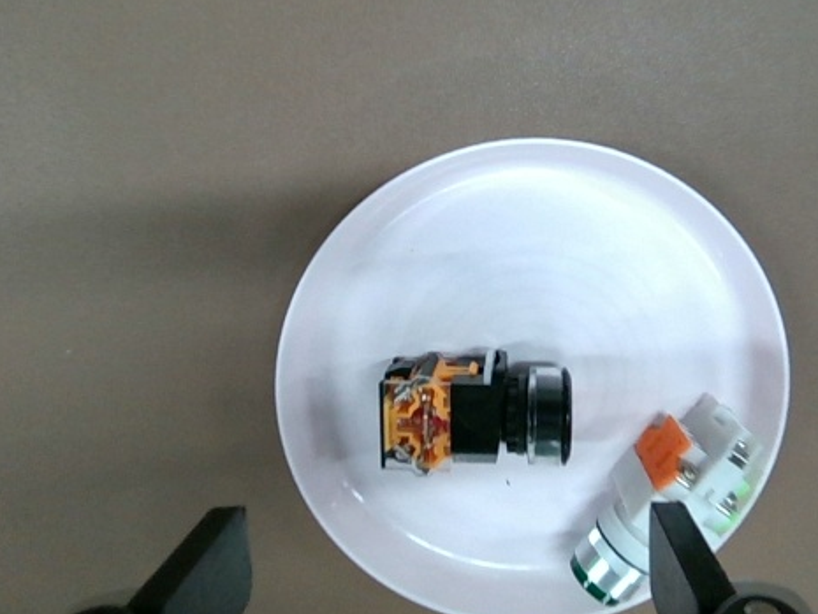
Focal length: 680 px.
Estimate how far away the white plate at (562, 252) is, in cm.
25.0
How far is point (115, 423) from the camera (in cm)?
26.2
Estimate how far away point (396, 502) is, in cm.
26.6
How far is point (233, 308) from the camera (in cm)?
25.5
